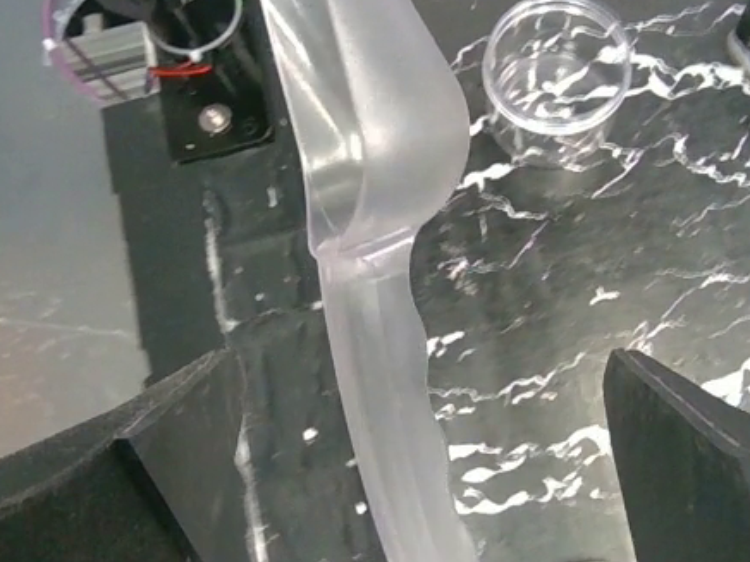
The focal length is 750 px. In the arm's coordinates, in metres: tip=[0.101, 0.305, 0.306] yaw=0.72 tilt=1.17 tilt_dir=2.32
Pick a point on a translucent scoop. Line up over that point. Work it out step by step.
Translucent scoop: pixel (374, 95)
Where the gripper would land: (462, 445)
Error right in the picture ≈ -0.011 m
Error up in the picture ≈ 0.064 m
Picture right, in the arm's axes = (cos(yaw), sin(yaw)) = (cos(0.72), sin(0.72)) = (0.752, 0.659)
Picture up, in the arm's axes = (-sin(yaw), cos(yaw)) = (-0.659, 0.752)
Move = error right * picture right + error up * picture up = -0.011 * (0.752, 0.659) + 0.064 * (-0.659, 0.752) = (-0.050, 0.041) m
New position = tip + move = (0.101, 0.305) + (-0.050, 0.041) = (0.051, 0.346) m
Length of the move = sqrt((-0.050)^2 + 0.041^2) = 0.065 m
Lined up already (within 0.02 m)? 0.065 >= 0.02, so no
